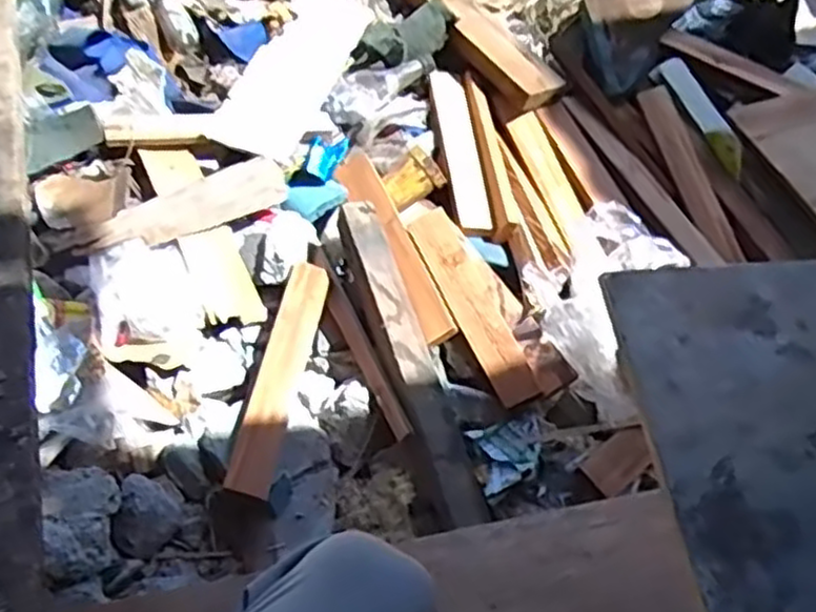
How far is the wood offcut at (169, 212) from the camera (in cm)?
114.7
